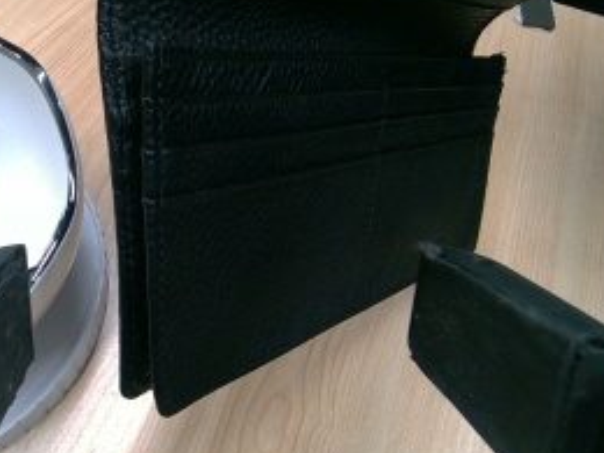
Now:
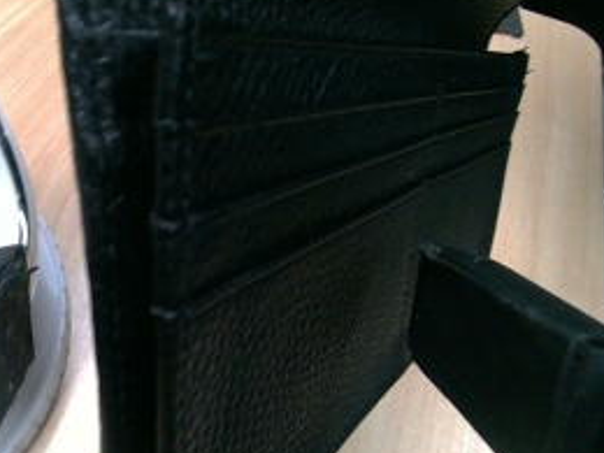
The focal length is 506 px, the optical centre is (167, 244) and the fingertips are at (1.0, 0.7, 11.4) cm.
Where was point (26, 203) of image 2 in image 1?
[76, 176]
